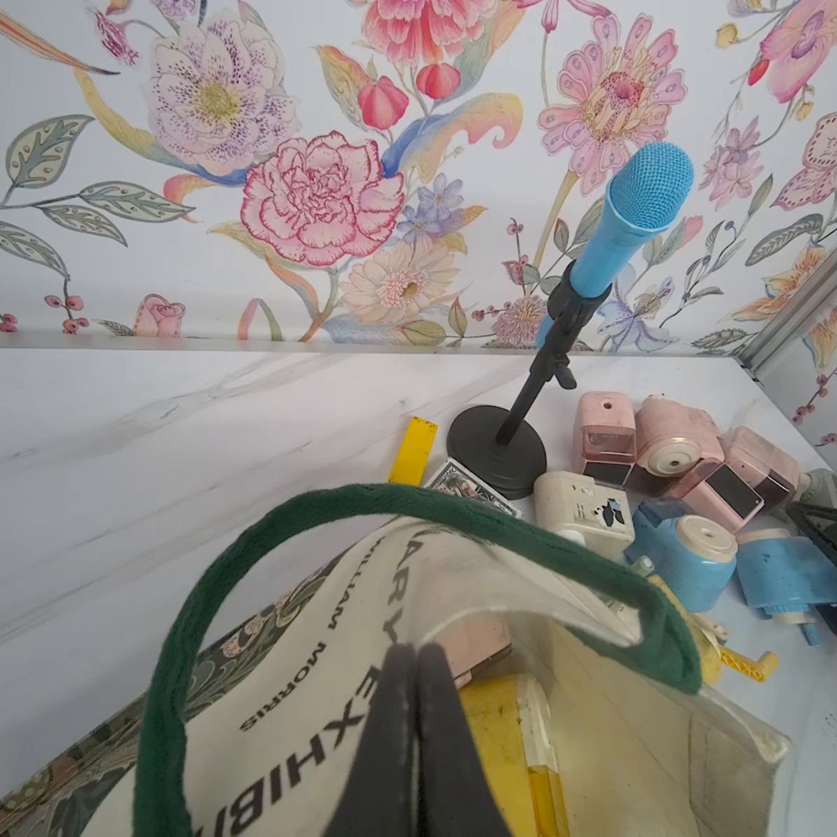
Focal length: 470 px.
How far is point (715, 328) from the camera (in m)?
0.75
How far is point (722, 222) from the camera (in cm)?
59.9
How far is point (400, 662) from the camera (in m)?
0.09
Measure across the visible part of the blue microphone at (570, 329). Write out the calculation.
True size ≈ 30.2 cm
Endpoints: (480, 477), (681, 149)
Apparent size = √((681 - 480)² + (477 - 149)²) = 385 px
